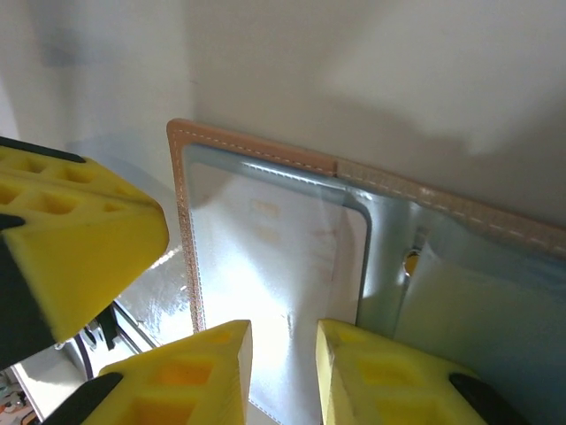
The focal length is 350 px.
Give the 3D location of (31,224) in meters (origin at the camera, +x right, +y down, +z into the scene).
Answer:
(-0.059, 0.003, 0.081)

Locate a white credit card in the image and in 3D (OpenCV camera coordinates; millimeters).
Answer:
(283,257), at (1, 12, 96)

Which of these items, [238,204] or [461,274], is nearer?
[461,274]

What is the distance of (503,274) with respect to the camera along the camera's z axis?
0.192 ft

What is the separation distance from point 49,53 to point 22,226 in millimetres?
127

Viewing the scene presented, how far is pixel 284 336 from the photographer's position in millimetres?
112

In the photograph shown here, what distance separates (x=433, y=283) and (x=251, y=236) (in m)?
0.052

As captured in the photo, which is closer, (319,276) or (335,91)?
(335,91)

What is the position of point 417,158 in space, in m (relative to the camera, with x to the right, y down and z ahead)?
(0.025, -0.010, 0.062)

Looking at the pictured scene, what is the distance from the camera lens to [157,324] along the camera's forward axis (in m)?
0.203

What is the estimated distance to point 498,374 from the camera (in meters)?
0.065

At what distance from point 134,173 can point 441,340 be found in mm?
129

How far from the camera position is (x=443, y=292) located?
0.219 feet

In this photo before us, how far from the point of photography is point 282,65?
7.5 cm

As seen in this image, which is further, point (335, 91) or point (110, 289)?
point (110, 289)

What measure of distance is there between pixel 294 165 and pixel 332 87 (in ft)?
0.068

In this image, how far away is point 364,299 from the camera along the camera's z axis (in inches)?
3.20

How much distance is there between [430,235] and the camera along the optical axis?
0.212 ft
